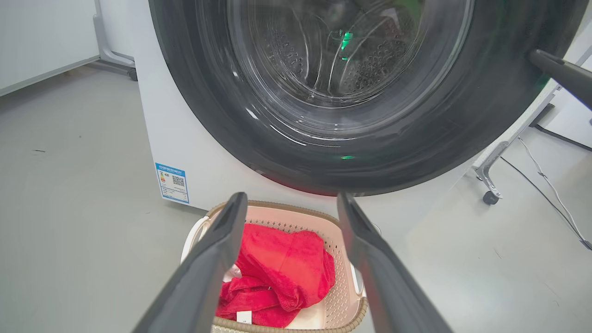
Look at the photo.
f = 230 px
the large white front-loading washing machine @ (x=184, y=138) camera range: 0.418 m.
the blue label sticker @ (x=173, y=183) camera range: 0.498 m.
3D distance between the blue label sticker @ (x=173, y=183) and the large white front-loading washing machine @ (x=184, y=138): 0.135 m.
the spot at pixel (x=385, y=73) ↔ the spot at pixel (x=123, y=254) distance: 0.553 m.
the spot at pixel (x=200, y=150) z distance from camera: 0.428 m.
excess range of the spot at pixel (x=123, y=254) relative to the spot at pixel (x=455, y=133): 0.101 m.
